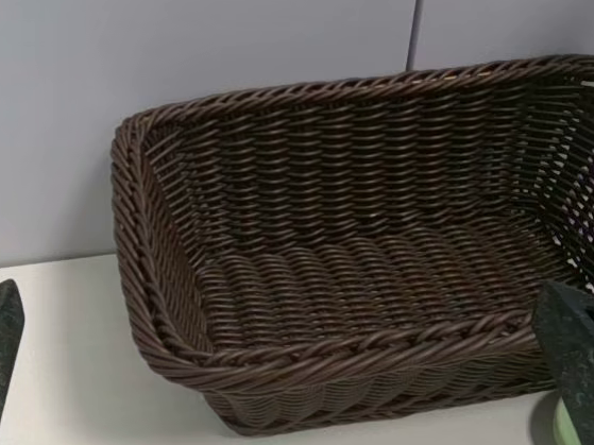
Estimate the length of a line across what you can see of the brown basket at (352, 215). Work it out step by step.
Actual size ≈ 18.9 cm
Edges: (441, 70), (484, 399)
Size in the image = √((484 - 441)² + (399 - 70)²) = 332 px
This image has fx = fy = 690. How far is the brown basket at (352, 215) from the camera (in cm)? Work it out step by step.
Depth = focal length · actual size / size in the image = 690 · 18.9 / 332 = 39.3 cm
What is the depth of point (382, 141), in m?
0.41
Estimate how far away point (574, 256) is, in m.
0.41
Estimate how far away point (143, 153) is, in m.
0.38
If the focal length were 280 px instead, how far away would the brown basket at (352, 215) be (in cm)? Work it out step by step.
Depth = focal length · actual size / size in the image = 280 · 18.9 / 332 = 15.9 cm
